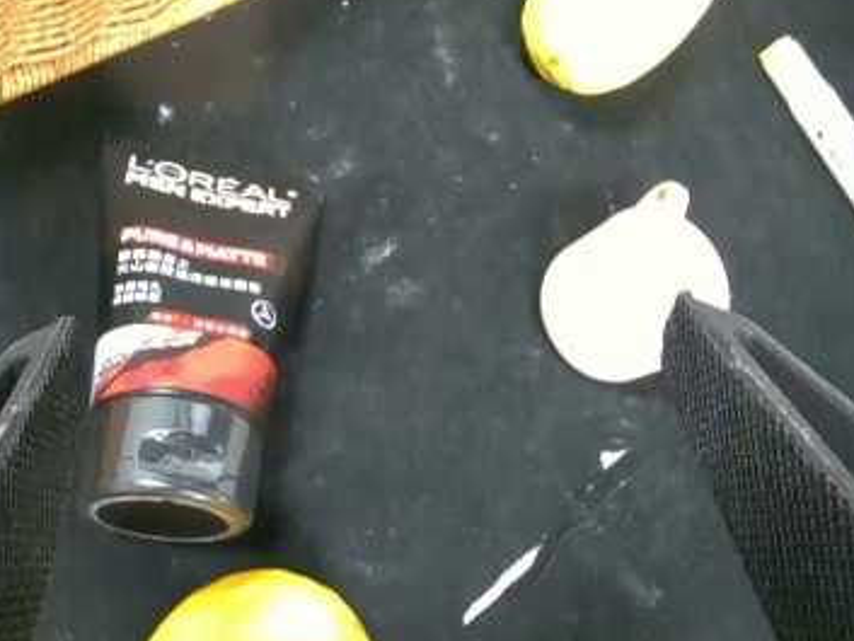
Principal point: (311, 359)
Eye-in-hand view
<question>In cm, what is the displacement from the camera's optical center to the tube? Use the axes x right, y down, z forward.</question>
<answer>(-3.1, -4.0, 24.5)</answer>
